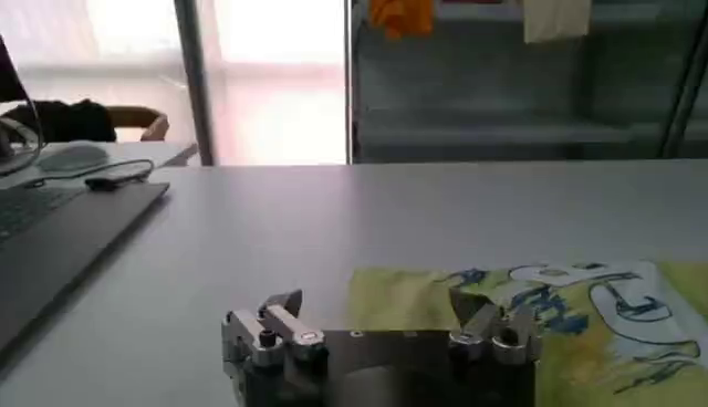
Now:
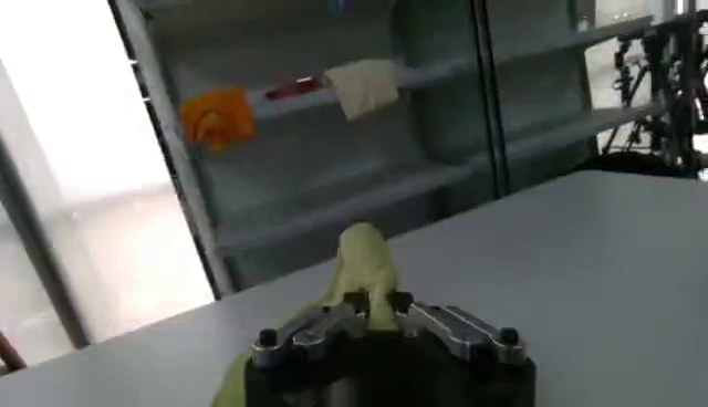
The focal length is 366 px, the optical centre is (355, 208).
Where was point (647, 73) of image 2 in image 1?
out of view
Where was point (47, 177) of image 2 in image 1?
[218, 31]
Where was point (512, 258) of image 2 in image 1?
out of view
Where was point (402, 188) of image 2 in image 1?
[548, 133]
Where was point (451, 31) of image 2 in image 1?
out of view
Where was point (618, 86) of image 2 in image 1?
out of view
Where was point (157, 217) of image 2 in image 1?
[296, 96]
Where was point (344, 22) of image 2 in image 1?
out of view
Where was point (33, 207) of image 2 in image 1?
[202, 56]
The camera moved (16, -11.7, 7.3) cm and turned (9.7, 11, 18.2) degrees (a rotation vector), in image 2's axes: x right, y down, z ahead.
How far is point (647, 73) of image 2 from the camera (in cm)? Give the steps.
Match in image 1: out of view, so can't triangulate
Depth by eye ≈ 183.7 cm
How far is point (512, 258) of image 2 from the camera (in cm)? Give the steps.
Match in image 1: out of view, so can't triangulate
Depth by eye ≈ 48.0 cm
